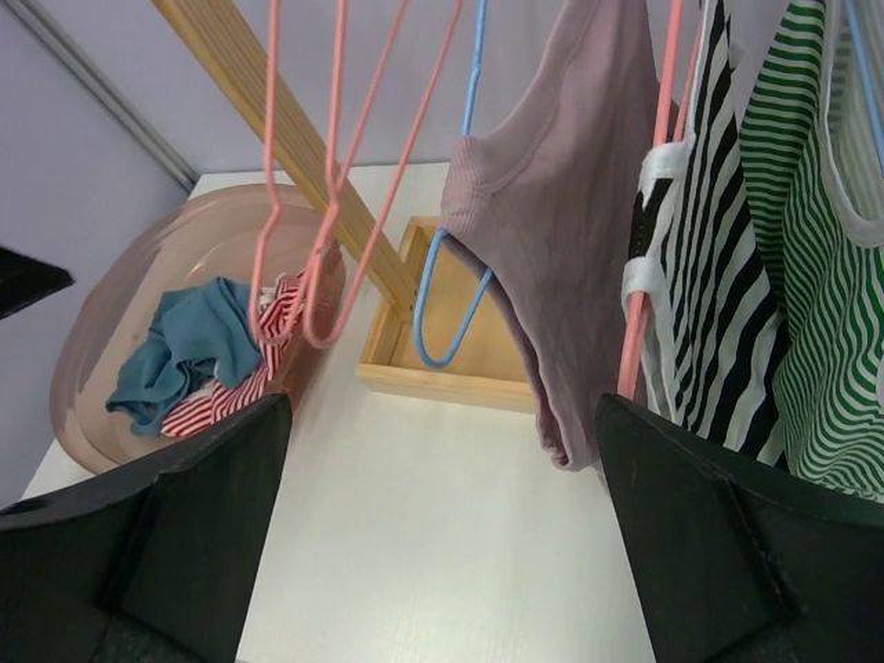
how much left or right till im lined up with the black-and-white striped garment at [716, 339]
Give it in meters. Right by 0.209 m
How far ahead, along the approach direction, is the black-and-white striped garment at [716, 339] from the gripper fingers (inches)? 7.2 in
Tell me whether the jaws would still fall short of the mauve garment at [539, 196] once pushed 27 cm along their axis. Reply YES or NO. NO
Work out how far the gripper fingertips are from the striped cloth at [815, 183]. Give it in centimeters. 30.6 cm
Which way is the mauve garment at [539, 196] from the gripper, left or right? Right
